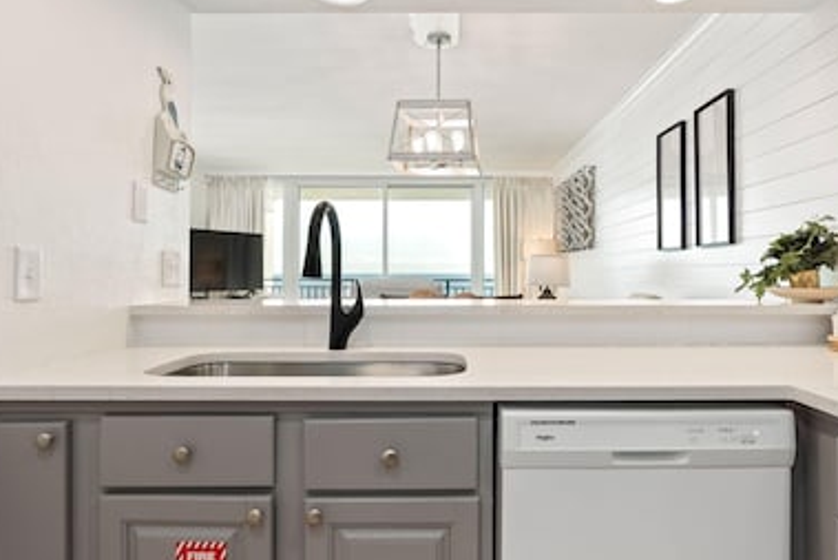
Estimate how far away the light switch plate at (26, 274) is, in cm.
147.8
